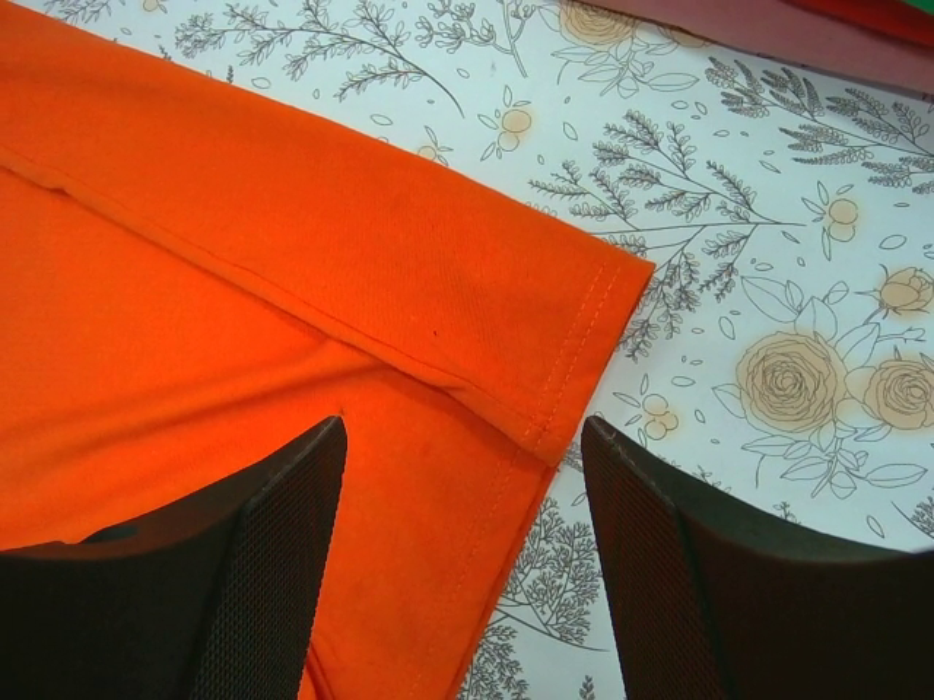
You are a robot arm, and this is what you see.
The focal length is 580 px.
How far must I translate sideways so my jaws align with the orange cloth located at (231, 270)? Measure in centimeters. Left by 10.5 centimeters
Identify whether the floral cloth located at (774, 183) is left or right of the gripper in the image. Right
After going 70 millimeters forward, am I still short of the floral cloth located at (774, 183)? Yes
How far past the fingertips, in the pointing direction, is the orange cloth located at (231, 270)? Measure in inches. ~4.4 inches
